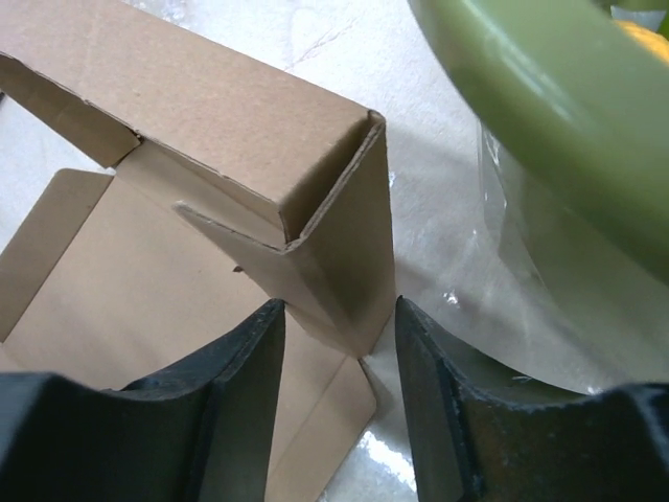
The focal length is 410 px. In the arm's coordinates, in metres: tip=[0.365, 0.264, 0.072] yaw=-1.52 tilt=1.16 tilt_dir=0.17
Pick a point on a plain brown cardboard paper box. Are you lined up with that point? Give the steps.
Plain brown cardboard paper box: at (273, 161)
Where the gripper would land, going straight down: (339, 306)
Offset right in the picture ≈ 0.008 m (measured parallel to the ground, though from here the point appears left of the landing spot)
Offset up in the picture ≈ 0.020 m
Picture right, in the arm's axes = (cos(yaw), sin(yaw)) = (cos(-1.52), sin(-1.52)) = (0.051, -0.999)
Picture up, in the arm's axes = (-sin(yaw), cos(yaw)) = (0.999, 0.051)
Move = offset right × picture right + offset up × picture up = 0.008 × (0.051, -0.999) + 0.020 × (0.999, 0.051) = (0.020, -0.007) m
Target = tip + move = (0.365, 0.264) + (0.020, -0.007) = (0.385, 0.257) m
Length of the move = √(0.020² + (-0.007)²) = 0.021 m
Lined up (within 0.02 m)? 0.021 ≥ 0.02, so no
